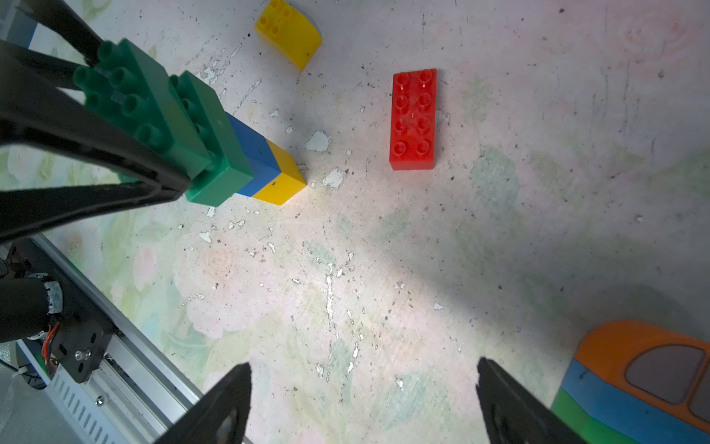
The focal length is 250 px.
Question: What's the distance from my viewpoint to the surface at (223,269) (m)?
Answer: 0.241 metres

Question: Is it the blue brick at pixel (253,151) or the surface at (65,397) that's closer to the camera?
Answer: The blue brick at pixel (253,151)

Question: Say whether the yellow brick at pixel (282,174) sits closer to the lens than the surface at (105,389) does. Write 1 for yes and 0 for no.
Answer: 1

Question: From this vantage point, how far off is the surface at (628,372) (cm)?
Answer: 13.0 centimetres

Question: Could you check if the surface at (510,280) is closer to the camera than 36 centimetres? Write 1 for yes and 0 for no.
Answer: 1

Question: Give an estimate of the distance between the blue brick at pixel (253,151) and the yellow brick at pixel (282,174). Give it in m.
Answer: 0.030 metres

